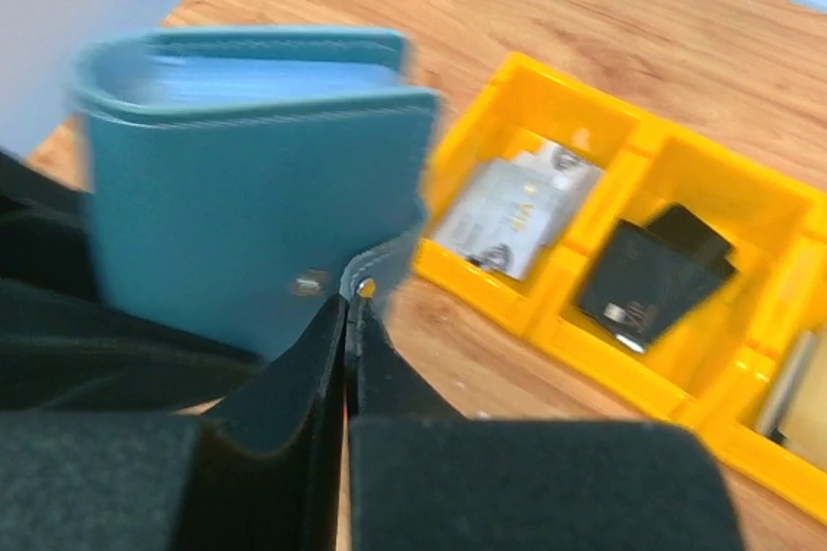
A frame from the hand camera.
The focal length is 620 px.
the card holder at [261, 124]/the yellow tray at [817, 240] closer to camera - The card holder
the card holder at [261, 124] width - 6.8cm
